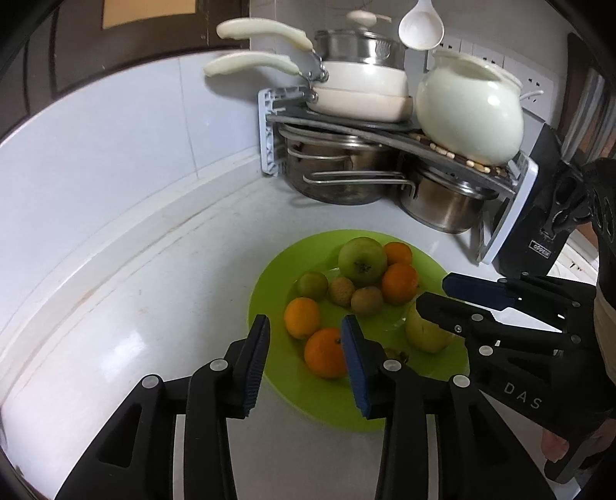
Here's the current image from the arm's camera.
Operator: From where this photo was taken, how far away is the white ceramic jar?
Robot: 16.6 cm
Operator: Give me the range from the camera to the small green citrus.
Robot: 21.7 cm
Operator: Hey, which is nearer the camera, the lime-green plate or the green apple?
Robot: the lime-green plate
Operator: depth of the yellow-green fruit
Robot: 16.6 cm
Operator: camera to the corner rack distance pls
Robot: 34.4 cm
